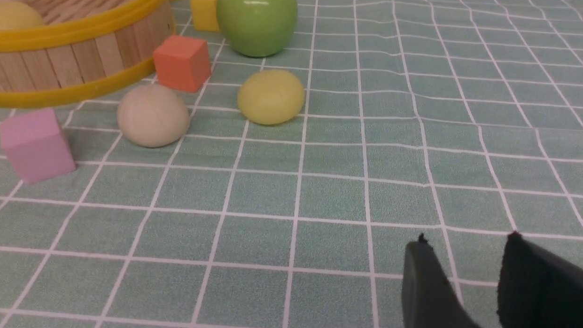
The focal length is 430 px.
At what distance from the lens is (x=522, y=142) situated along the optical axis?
0.299 meters

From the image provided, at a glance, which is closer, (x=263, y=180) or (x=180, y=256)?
(x=180, y=256)

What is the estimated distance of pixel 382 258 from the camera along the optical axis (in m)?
0.237

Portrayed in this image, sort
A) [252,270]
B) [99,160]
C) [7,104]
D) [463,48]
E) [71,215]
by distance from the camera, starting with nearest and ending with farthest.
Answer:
[252,270]
[71,215]
[99,160]
[7,104]
[463,48]

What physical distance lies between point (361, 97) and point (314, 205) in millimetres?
129

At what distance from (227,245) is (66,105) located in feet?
0.722

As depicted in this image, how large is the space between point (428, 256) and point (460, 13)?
441 millimetres

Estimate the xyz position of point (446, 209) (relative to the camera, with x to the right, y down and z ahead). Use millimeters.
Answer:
(95, 28, 259)

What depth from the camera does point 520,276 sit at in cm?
10.1

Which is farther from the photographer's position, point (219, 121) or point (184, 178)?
point (219, 121)

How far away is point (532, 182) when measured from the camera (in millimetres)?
269

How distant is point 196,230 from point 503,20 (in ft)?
1.262

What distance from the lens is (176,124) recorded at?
315 mm

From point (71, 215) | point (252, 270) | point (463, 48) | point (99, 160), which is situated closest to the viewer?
point (252, 270)

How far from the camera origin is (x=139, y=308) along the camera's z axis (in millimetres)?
224

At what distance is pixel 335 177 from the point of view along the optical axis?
0.943 ft

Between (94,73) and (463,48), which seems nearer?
(94,73)

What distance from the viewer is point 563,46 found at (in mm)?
393

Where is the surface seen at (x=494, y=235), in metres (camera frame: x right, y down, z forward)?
(0.116, 0.041, 0.242)

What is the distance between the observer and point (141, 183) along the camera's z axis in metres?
0.295

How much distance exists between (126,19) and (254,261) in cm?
24.2

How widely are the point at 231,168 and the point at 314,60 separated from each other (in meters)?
0.165

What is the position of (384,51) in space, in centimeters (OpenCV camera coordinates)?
(9.1, -10.9, 41.5)
